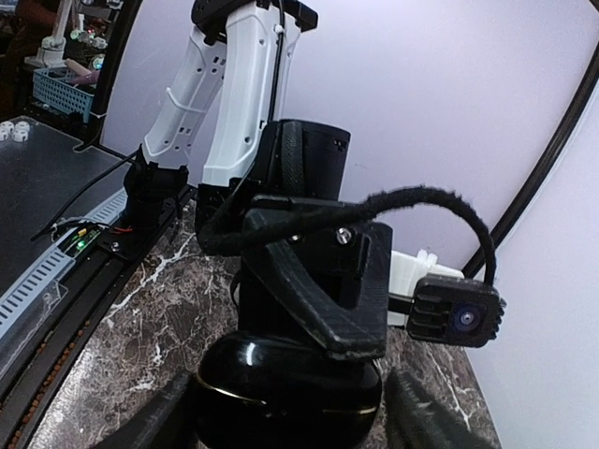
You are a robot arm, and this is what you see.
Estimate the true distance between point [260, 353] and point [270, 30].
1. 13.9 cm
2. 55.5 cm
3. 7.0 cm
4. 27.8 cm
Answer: 4. 27.8 cm
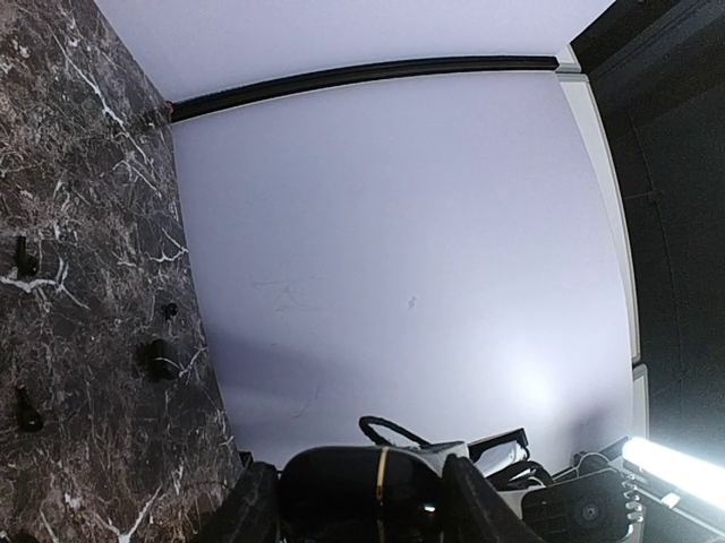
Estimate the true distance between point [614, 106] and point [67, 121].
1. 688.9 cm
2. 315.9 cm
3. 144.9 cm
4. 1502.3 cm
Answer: 2. 315.9 cm
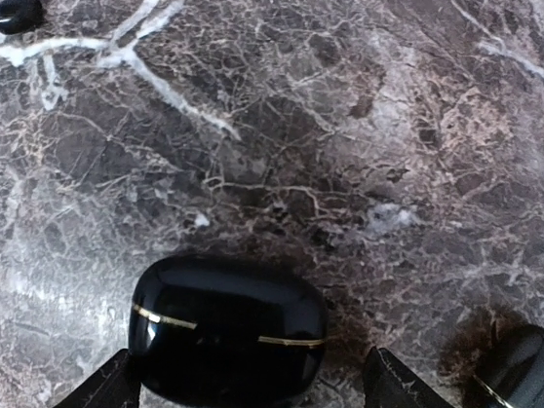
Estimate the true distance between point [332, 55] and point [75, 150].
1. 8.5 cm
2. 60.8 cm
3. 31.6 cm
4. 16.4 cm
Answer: 1. 8.5 cm
